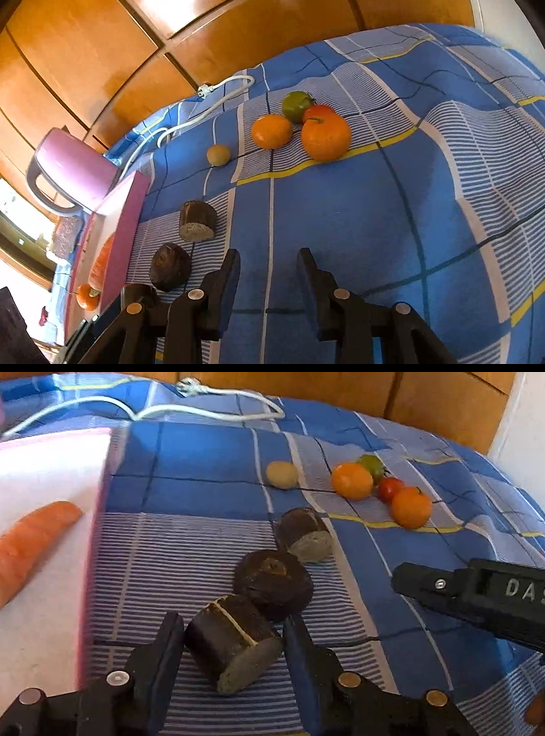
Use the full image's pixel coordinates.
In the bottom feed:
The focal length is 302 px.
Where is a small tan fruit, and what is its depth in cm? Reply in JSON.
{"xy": [282, 474], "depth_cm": 24.8}
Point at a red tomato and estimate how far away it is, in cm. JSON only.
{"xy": [389, 489], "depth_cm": 25.3}
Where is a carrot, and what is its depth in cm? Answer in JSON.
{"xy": [14, 555], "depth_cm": 13.0}
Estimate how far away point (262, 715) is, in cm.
11.3
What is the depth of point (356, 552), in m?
0.202
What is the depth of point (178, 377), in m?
0.433
